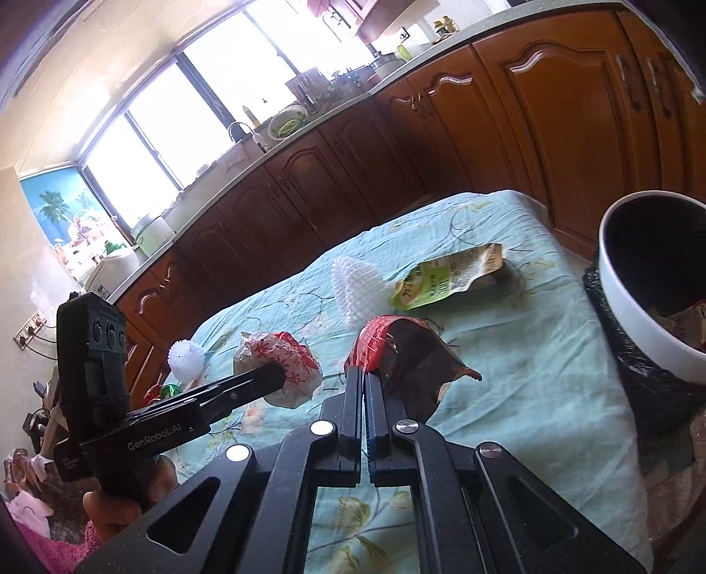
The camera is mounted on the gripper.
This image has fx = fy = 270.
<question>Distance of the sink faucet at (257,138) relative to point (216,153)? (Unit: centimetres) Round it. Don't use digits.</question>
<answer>forty-eight centimetres</answer>
